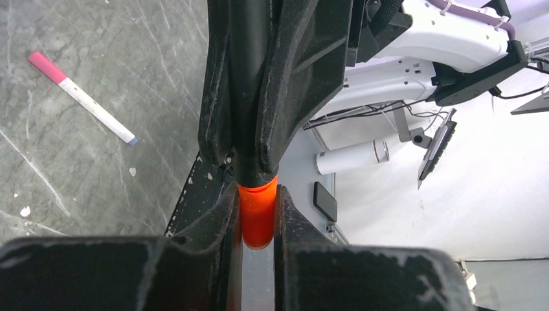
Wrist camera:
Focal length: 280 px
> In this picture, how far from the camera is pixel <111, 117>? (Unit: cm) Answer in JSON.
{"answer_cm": 30.6}
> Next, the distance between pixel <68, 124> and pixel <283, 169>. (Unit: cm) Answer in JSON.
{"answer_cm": 44.8}
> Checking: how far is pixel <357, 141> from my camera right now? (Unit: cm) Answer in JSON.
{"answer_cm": 102.4}
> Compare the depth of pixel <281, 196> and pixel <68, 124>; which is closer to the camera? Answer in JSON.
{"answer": "pixel <281, 196>"}
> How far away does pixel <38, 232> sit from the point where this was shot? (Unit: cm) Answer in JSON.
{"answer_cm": 23.5}
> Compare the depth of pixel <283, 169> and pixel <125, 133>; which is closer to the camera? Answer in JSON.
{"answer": "pixel <125, 133>"}
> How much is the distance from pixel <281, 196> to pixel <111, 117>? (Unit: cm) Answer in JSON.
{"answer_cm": 26.8}
